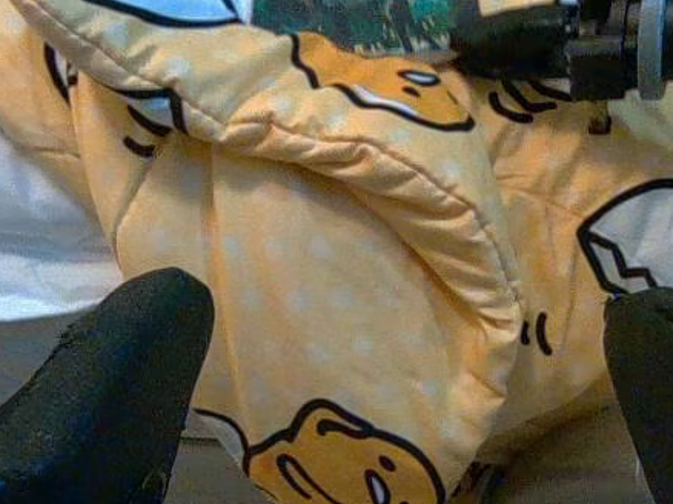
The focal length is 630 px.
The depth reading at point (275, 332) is 33 cm.
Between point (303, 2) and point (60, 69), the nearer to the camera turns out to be point (60, 69).
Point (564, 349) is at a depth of 39 cm.
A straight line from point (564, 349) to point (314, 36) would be 24 cm long.
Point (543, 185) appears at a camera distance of 38 cm.
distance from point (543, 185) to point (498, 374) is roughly 12 cm
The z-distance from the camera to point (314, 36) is 34 cm.
